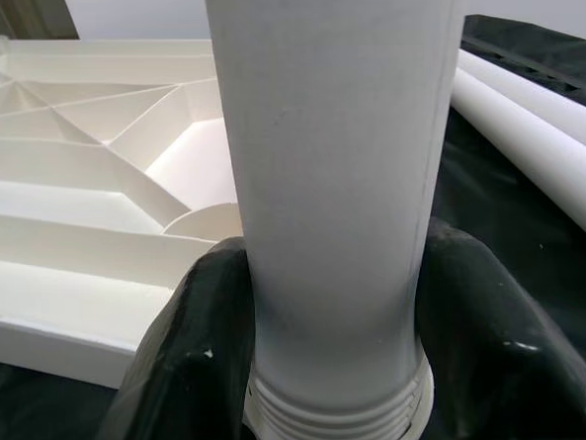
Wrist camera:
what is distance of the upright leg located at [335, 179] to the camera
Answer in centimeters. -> 6
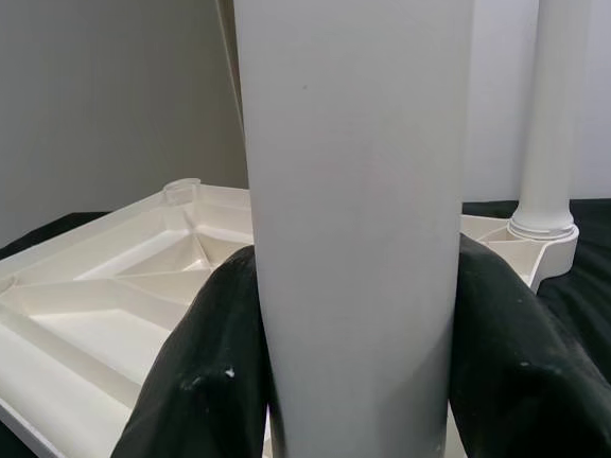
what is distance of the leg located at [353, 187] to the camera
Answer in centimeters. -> 6
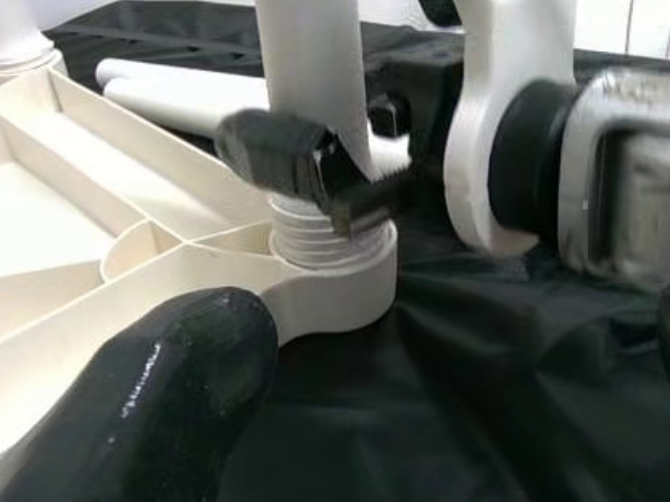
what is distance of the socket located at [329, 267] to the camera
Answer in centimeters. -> 25
